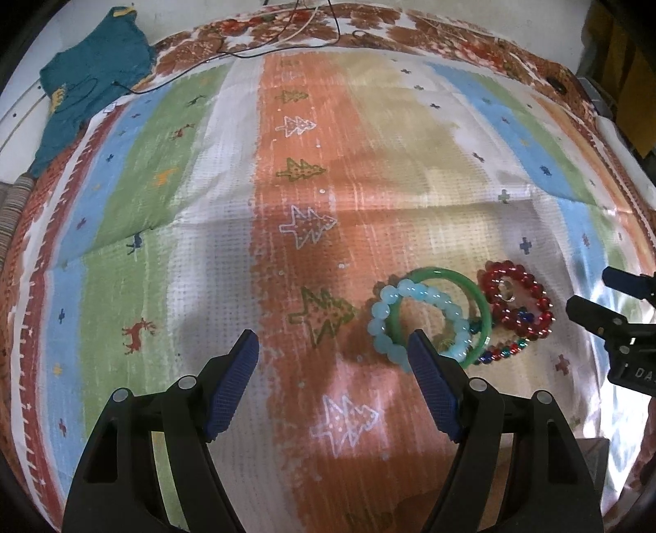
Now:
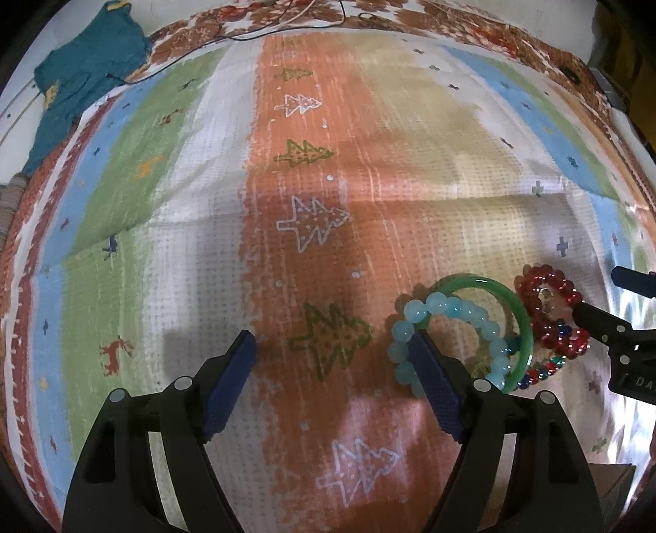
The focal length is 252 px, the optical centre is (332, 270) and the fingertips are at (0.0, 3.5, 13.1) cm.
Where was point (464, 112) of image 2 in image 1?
[441, 130]
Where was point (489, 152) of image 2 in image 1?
[459, 166]
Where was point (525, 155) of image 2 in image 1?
[496, 166]
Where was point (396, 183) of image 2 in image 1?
[376, 195]
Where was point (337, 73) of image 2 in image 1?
[330, 95]
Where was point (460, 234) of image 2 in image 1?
[427, 235]
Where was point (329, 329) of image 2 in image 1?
[320, 308]
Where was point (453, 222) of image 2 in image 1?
[421, 225]
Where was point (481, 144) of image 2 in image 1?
[452, 159]
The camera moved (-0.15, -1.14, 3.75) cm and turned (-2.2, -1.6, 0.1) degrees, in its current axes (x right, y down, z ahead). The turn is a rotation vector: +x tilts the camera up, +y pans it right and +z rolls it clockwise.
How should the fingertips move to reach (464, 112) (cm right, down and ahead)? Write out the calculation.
In image 1: (441, 130)
Lens distortion: too large to triangulate
Depth by eye ≈ 19.5 cm
Right of the camera ≈ 13.6 cm
Down from the camera ≈ -16.3 cm
Offset = (right, down, depth) − fingertips = (13.6, -16.3, 19.5) − (0.0, 3.5, 13.1) = (13.6, -19.8, 6.4) cm
Between the fingers? no
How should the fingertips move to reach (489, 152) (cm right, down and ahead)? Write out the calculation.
In image 1: (459, 166)
Lens distortion: too large to triangulate
Depth by eye ≈ 17.1 cm
Right of the camera ≈ 13.7 cm
Down from the camera ≈ -10.3 cm
Offset = (right, down, depth) − fingertips = (13.7, -10.3, 17.1) − (0.0, 3.5, 13.1) = (13.7, -13.8, 4.0) cm
Between the fingers? no
